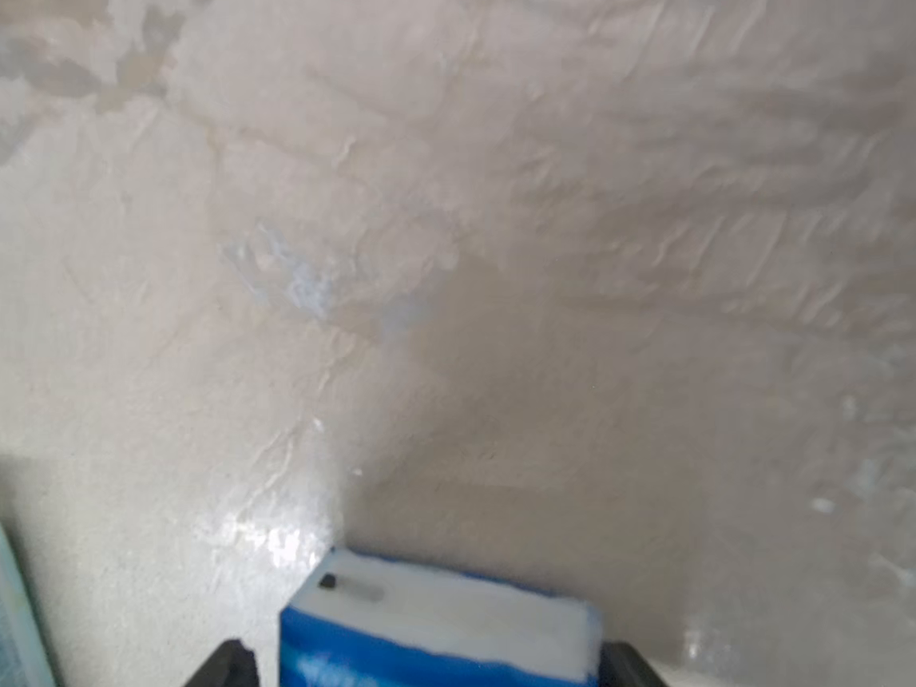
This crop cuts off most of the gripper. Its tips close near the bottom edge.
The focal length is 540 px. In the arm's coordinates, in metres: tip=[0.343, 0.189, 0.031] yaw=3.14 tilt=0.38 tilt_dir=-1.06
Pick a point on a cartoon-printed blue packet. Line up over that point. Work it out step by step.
Cartoon-printed blue packet: at (436, 670)
Going straight down, the gripper lands at: (427, 678)
Error right in the picture ~ 0.003 m
Error up in the picture ~ 0.008 m
Picture right, in the arm's axes = (cos(yaw), sin(yaw)) = (cos(3.14), sin(3.14)) = (-1.000, 0.002)
Picture up, in the arm's axes = (-sin(yaw), cos(yaw)) = (-0.002, -1.000)
Move = error right * picture right + error up * picture up = 0.003 * (-1.000, 0.002) + 0.008 * (-0.002, -1.000) = (-0.003, -0.008) m
Target = tip + move = (0.343, 0.189) + (-0.003, -0.008) = (0.340, 0.181) m
Length of the move = sqrt((-0.003)**2 + (-0.008)**2) = 0.009 m
Lined up already (within 0.02 m)? 0.009 < 0.02, so yes
